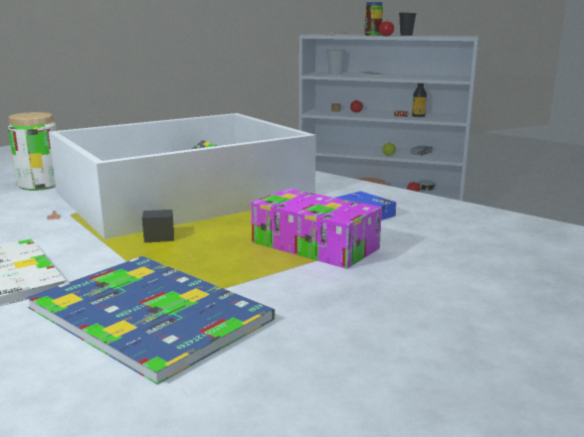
the jar located at x=32, y=150 distance from viewpoint:
116 cm
the surface at x=86, y=131 camera distance:
116 cm
distance from camera to the box located at x=316, y=226:
83 cm
Distance (the jar located at x=32, y=150, the block located at x=158, y=225):
41 cm
measured depth of the surface at x=288, y=385:
57 cm
the book located at x=150, y=316 depth:
67 cm
